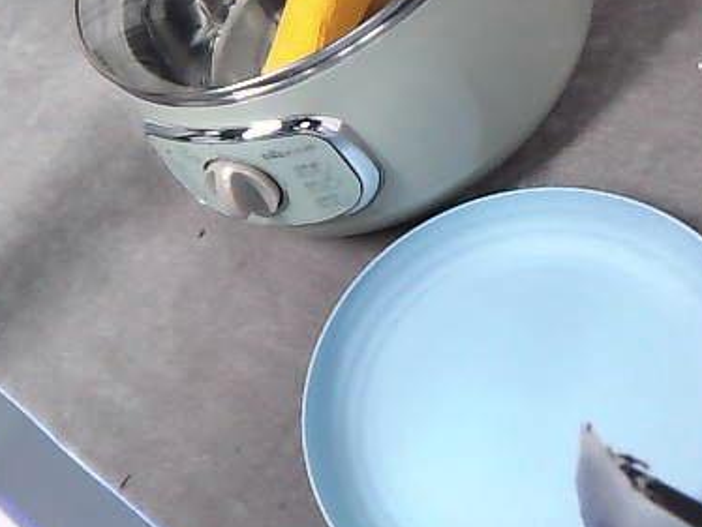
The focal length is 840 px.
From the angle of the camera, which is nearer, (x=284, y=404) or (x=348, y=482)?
(x=348, y=482)

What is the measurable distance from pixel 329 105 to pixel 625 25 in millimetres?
194

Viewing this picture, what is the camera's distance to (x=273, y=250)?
49.3cm

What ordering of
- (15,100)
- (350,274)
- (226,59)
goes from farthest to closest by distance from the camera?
(15,100) → (226,59) → (350,274)

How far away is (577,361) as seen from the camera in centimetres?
38.0

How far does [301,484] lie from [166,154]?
6.93 inches

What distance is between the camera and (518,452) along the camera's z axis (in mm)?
370

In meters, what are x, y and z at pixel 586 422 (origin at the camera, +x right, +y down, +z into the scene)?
(0.100, 0.068, 0.366)

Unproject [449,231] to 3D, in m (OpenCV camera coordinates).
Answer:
(0.048, -0.016, 0.421)

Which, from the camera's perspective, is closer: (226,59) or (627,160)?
(627,160)

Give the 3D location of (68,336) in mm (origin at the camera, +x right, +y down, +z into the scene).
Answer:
(-180, 47, 528)

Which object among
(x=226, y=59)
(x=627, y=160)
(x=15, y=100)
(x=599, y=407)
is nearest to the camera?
(x=599, y=407)

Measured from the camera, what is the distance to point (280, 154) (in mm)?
373

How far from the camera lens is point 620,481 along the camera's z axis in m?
0.121

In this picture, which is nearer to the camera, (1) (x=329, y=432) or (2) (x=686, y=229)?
(2) (x=686, y=229)

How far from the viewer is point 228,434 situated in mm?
443

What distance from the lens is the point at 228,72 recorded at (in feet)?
1.656

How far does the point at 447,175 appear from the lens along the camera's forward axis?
40.9cm

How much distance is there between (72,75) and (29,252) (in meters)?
0.162

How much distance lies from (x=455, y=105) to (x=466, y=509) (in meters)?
0.177

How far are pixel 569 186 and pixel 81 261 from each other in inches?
12.46

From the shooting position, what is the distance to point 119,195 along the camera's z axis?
0.573 m

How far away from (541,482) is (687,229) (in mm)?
123
